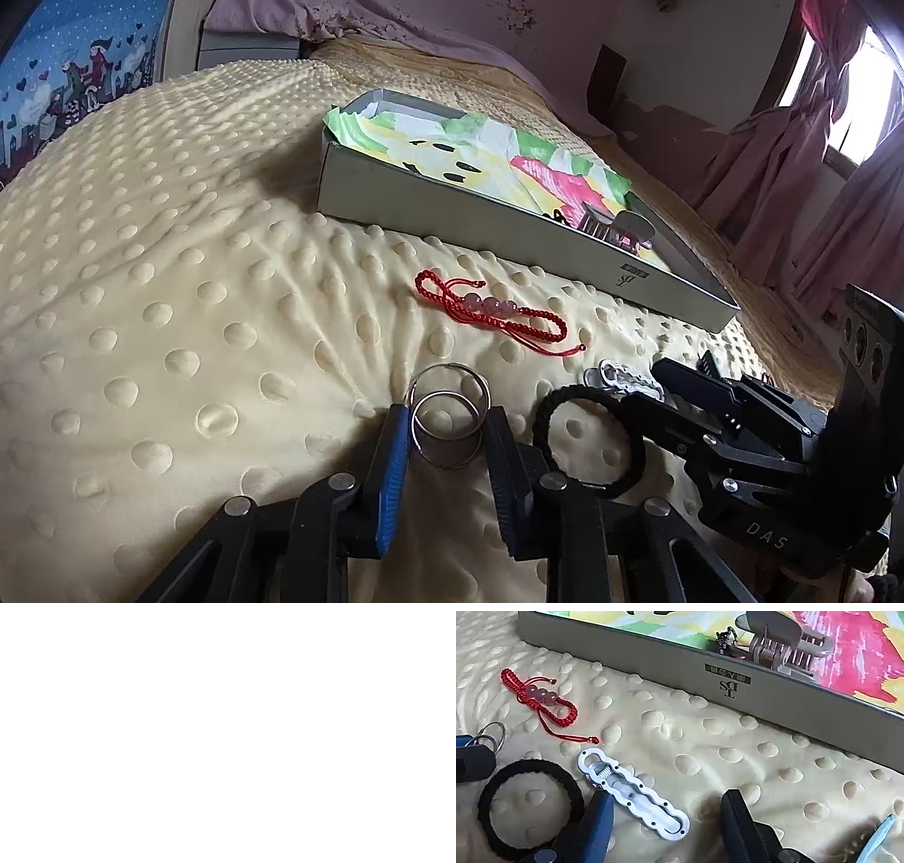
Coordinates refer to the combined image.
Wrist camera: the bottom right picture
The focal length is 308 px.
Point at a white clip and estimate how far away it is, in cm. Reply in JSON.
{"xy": [633, 795], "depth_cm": 12.1}
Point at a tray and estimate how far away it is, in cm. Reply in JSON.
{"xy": [761, 703], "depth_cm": 14.4}
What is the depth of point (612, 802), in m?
0.115
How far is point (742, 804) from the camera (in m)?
0.101
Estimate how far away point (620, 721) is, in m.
0.151
